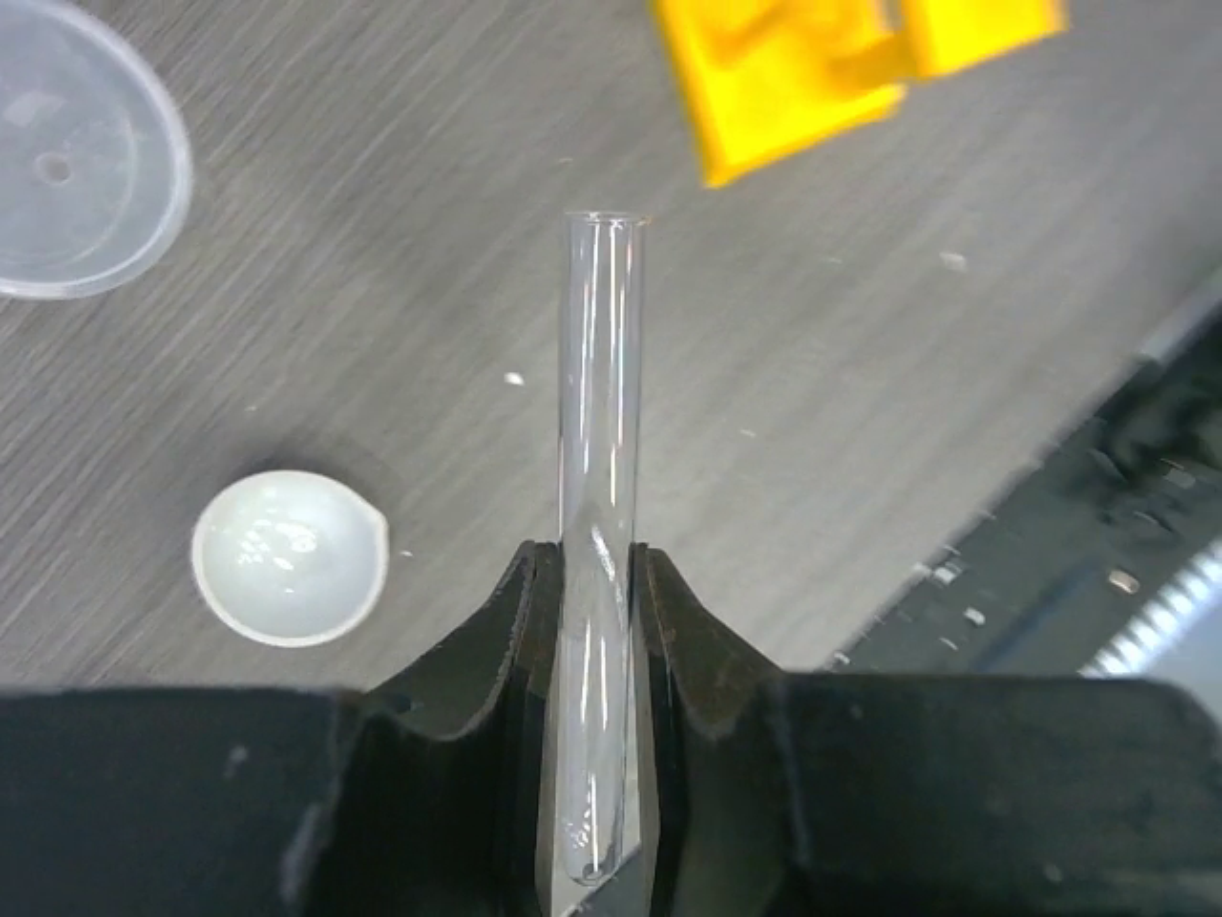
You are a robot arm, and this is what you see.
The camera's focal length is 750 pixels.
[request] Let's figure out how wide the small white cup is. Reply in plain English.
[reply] Something like 6.5 cm.
